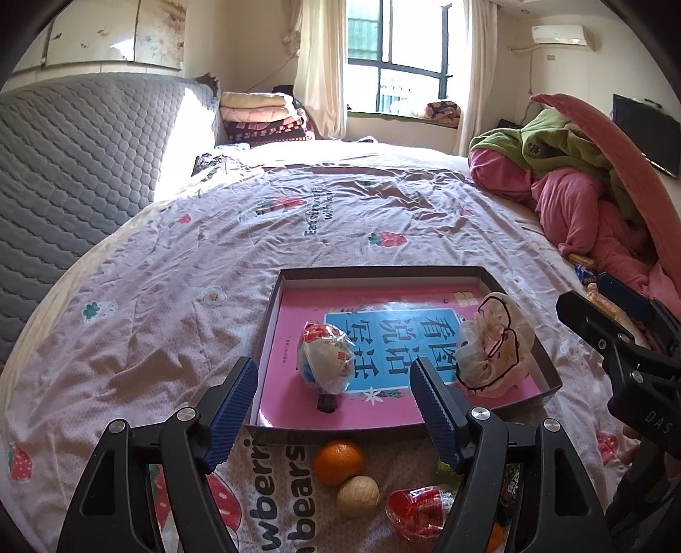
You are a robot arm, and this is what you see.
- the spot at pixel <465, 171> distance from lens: 95.1 cm.
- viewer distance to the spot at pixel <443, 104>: 216.6 cm.
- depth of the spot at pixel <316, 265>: 41.1 cm.
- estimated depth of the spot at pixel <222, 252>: 41.8 cm.
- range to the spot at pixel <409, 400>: 22.2 cm.
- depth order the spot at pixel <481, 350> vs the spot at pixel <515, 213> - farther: The spot at pixel <515, 213>.
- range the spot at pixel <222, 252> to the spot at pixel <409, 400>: 36.8 cm.
